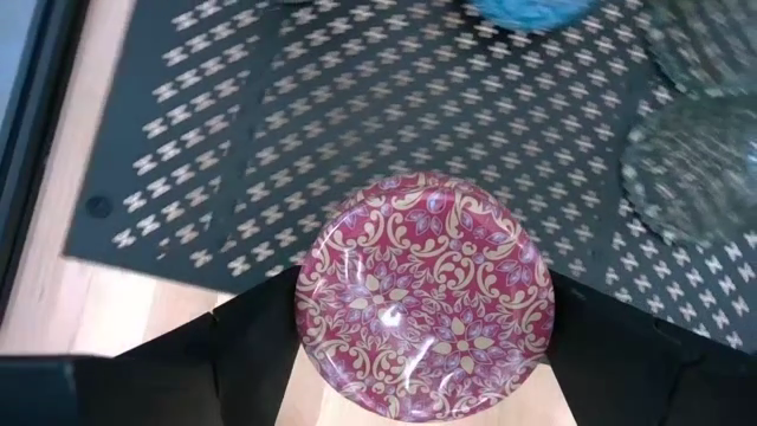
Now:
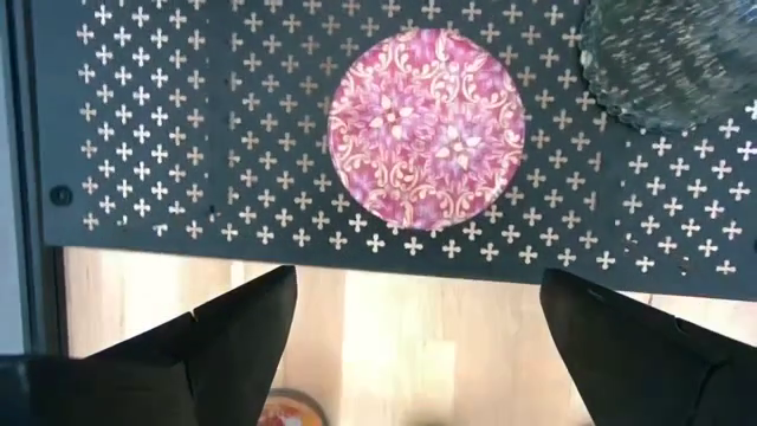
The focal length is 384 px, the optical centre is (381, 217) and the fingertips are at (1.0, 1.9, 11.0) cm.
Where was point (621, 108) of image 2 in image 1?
[653, 219]
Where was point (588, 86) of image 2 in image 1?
[627, 195]
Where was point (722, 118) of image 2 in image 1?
[727, 241]
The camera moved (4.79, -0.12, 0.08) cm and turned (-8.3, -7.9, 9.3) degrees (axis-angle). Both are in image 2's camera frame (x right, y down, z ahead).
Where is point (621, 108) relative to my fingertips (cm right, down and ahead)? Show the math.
Match in image 1: (653, 219)
Lens distortion: small
With the camera's turn undone = (653, 219) rotated by (8.3, 7.9, -9.3) degrees = (740, 105)
Parallax in x = 740 - 621 = 119 px
Pixels from centre = 740 - 381 = 359 px
Depth = (focal length * move right - pixels from centre * move ahead) / parallax = (384 * 4.79 - 359 * 0.08) / 119 = (1839.36 - 28.72) / 119 = 1810.64 / 119 = 15.2 cm
Right of the camera = (x - centre x) * depth / focal length = (621 - 381) * 15.2 / 384 = 9.5 cm
Down from the camera = (y - centre y) * depth / focal length = (108 - 217) * 15.2 / 384 = -4.3 cm
Offset = (right, down, depth) - fingertips = (9.5, -4.3, 15.2) - (1.0, 1.9, 11.0) = (8.5, -6.2, 4.2) cm
Would closing now pinch that exact spot? no
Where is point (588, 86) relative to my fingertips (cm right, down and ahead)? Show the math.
Match in image 1: (627, 195)
Lens distortion: small
With the camera's turn undone = (627, 195) rotated by (8.3, 7.9, -9.3) degrees = (705, 83)
Parallax in x = 705 - 588 = 117 px
Pixels from centre = 705 - 381 = 324 px
Depth = (focal length * move right - pixels from centre * move ahead) / parallax = (384 * 4.79 - 324 * 0.08) / 117 = (1839.36 - 25.92) / 117 = 1813.44 / 117 = 15.5 cm
Right of the camera = (x - centre x) * depth / focal length = (588 - 381) * 15.5 / 384 = 8.4 cm
Down from the camera = (y - centre y) * depth / focal length = (86 - 217) * 15.5 / 384 = -5.3 cm
Offset = (right, down, depth) - fingertips = (8.4, -5.3, 15.5) - (1.0, 1.9, 11.0) = (7.4, -7.2, 4.5) cm
Would closing now pinch that exact spot? no
